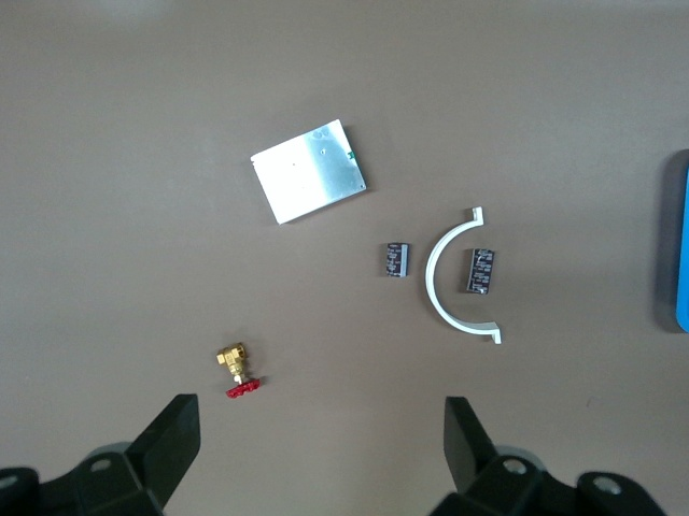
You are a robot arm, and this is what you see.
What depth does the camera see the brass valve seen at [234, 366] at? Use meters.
About 0.622 meters
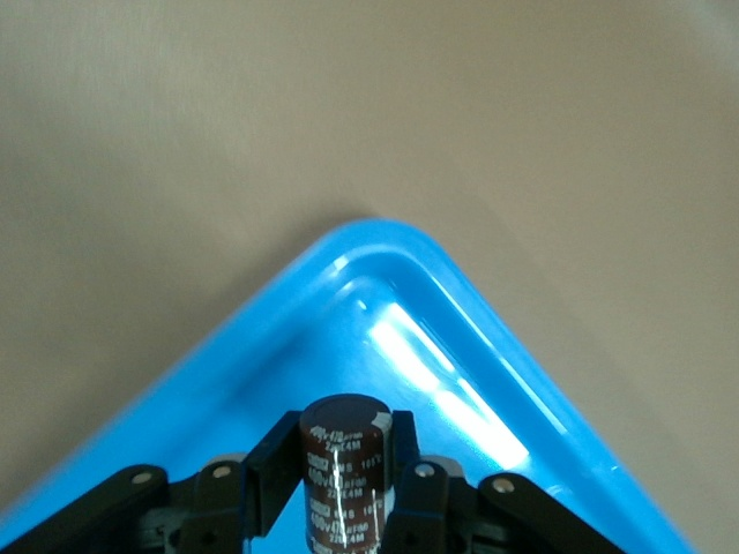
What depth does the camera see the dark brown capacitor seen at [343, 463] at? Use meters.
About 0.132 meters
